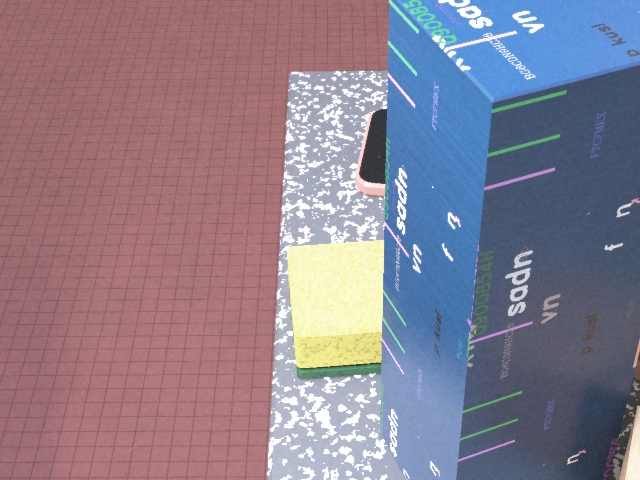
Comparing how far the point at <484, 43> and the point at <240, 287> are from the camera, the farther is the point at <240, 287>.
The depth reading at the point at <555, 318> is 14.5 inches.
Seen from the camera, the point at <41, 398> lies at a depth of 53.3 inches.
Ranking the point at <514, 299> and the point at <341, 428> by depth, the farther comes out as the point at <341, 428>.
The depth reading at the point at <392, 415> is 18.1 inches.
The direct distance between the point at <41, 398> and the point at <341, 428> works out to 37.1 inches.
